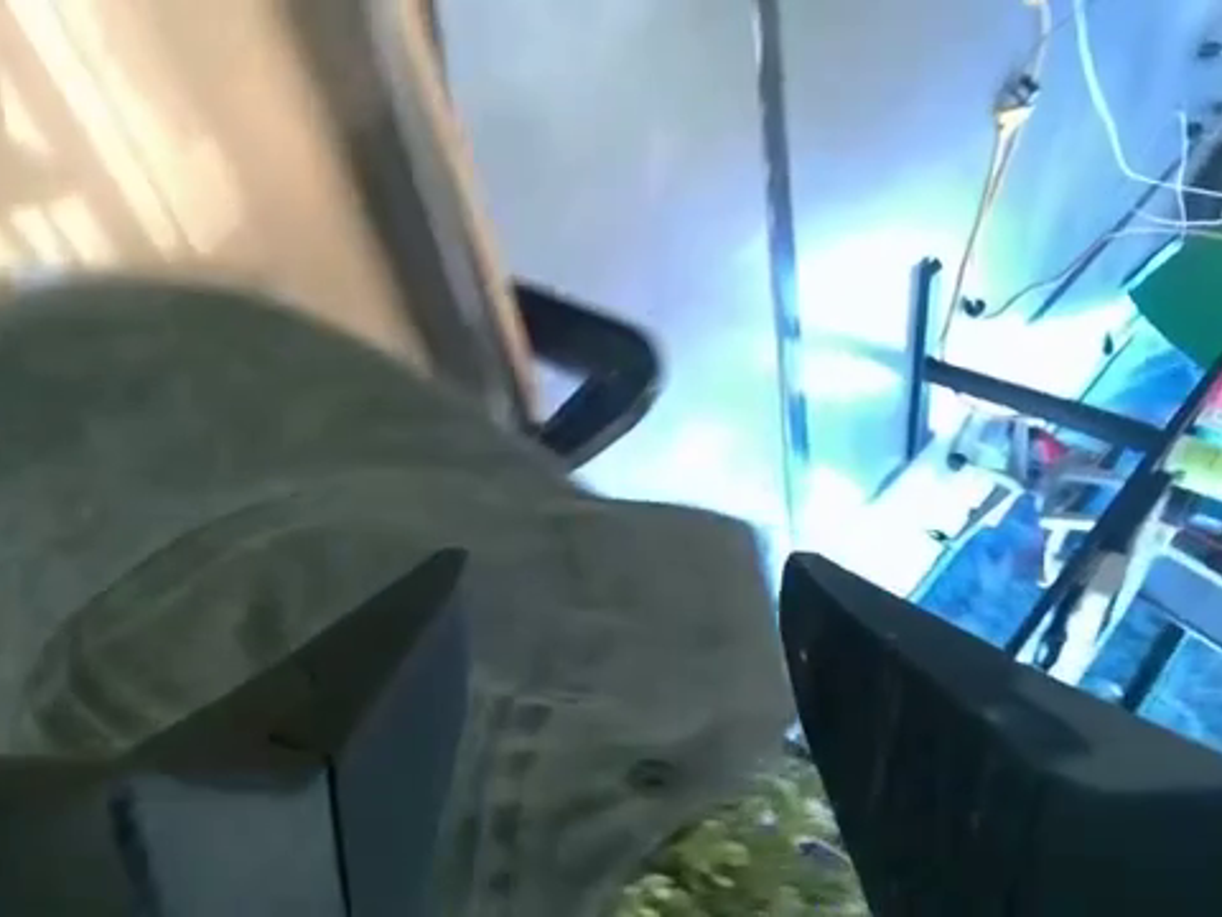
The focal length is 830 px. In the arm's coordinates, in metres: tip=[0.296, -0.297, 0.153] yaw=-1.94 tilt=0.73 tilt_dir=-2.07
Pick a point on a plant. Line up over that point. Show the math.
Plant: pixel (795, 877)
Going straight down, the gripper lands at: (205, 343)
Offset right in the image: about 0.081 m
Offset up in the image: about -0.133 m
Image right, in the arm's axes = (cos(yaw), sin(yaw)) = (cos(-1.94), sin(-1.94)) = (-0.361, -0.933)
Image up, in the arm's axes = (-sin(yaw), cos(yaw)) = (0.933, -0.361)
Move = offset right * image right + offset up * image up = 0.081 * (-0.361, -0.933) + (-0.133) * (0.933, -0.361) = (-0.153, -0.028) m
Goal = tip + move = (0.296, -0.297) + (-0.153, -0.028) = (0.143, -0.325) m
Distance to move = sqrt((-0.153)^2 + (-0.028)^2) = 0.156 m
Lined up to begin with (within 0.02 m)? 0.156 >= 0.02, so no
